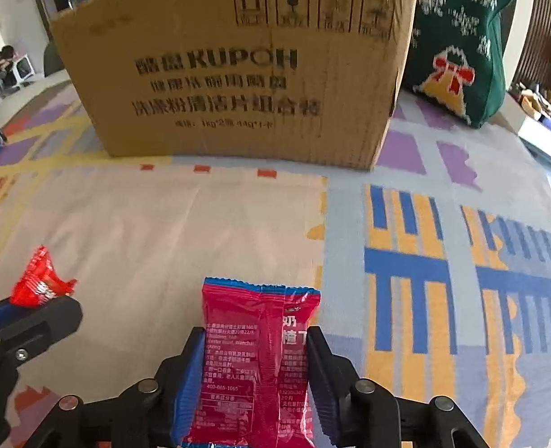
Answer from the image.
Q1. Roughly how much farther back than the flat magenta snack packet located at (259,363) is the patterned tablecloth located at (144,227)? [inches]
A1. 3.2

Q2. Roughly how much farther back than point (75,311) is point (406,78)? [inches]
A2. 7.4

Q3. Roughly how much farther back than point (145,338) is point (313,225)? [inches]
A3. 1.8

Q4. Roughly how much farther back than point (325,308) is point (241,114)? [inches]
A4. 1.4

Q5. Kindly provide the distance between point (75,311) and the flat magenta snack packet located at (259,363). [inches]
A5. 3.3

Q6. Based on this photo, what's the distance between the patterned tablecloth located at (144,227) and point (241,114)? [inches]
A6. 4.0

